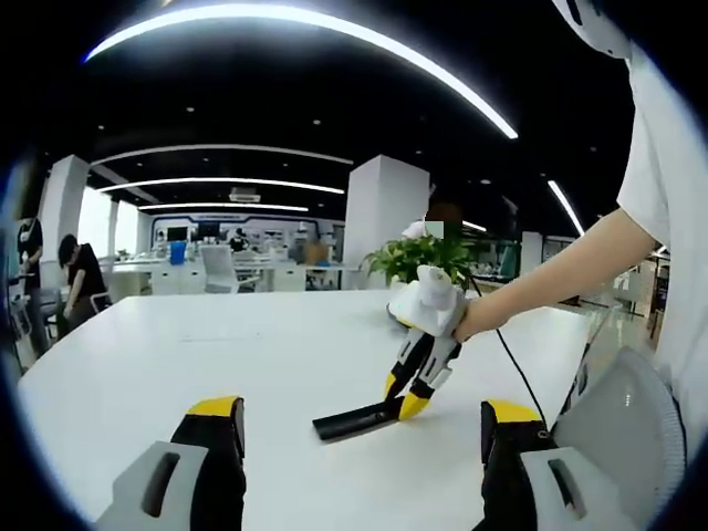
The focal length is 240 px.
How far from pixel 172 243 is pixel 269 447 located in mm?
3382

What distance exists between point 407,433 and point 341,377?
173 mm

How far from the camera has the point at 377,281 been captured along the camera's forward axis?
3101 millimetres

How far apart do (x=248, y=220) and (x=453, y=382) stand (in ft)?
19.090

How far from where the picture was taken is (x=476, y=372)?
42.6cm

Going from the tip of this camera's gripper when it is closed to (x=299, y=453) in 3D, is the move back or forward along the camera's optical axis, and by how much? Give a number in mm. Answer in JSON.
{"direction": "forward", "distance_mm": 87}

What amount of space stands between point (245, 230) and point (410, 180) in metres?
4.024

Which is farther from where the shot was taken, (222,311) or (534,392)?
(222,311)

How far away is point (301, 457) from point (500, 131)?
274.3 cm

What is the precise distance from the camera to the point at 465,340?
0.908 feet

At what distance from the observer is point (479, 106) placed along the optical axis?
1.403 meters

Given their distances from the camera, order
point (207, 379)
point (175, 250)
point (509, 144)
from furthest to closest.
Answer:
point (175, 250), point (509, 144), point (207, 379)

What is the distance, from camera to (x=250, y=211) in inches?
197.96

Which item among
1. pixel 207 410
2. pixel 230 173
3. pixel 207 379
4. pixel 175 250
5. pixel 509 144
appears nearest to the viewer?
pixel 207 410

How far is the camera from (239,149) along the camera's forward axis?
2.916 metres

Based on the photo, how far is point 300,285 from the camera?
9.314 ft

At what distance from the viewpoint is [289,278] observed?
277.2cm

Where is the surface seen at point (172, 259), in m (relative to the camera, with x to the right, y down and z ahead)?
(-2.634, -0.354, 2.345)

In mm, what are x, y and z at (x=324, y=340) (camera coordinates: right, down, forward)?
(-105, 138, 572)

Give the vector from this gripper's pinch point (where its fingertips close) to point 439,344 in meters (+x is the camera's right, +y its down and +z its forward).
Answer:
(0.094, 0.024, 0.152)

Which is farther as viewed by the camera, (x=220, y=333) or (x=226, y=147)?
(x=226, y=147)

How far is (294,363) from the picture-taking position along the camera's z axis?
1.422 feet

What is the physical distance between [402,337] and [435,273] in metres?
0.400

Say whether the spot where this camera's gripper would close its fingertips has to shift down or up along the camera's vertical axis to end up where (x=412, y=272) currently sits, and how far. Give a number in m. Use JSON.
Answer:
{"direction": "up", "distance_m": 0.090}

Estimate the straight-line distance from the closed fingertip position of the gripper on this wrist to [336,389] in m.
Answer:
0.268

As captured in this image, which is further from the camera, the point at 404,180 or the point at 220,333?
the point at 404,180

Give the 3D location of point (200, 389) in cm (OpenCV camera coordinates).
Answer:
(-27.0, 17.0, 28.3)
